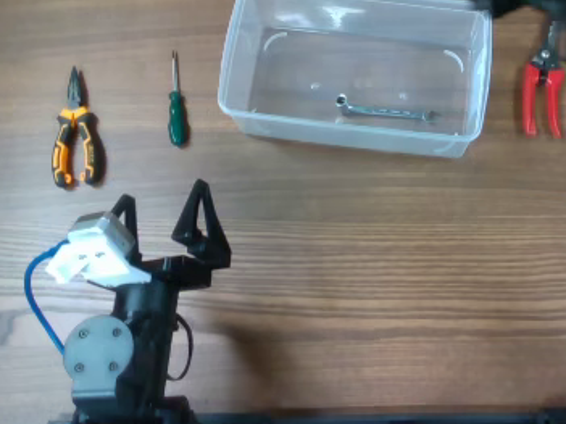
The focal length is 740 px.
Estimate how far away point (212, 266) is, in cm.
72.4
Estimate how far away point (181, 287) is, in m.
0.720
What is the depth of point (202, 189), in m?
0.725
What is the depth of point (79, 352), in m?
0.586
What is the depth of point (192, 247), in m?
0.688
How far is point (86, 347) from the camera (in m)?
0.587
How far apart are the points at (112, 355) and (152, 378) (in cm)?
8.1
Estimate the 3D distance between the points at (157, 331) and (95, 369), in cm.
9.4
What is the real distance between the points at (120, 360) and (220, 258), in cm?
14.7
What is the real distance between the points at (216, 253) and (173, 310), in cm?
6.6
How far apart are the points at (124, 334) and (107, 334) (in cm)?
1.4
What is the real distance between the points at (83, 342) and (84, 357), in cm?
1.2
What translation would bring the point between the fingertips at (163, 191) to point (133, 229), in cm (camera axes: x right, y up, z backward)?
-3.7, -4.1, -1.8
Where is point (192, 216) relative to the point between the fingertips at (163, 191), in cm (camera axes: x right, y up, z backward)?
4.5, -2.2, 6.4
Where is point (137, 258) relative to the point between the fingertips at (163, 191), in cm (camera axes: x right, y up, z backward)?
-1.0, -6.3, 5.1
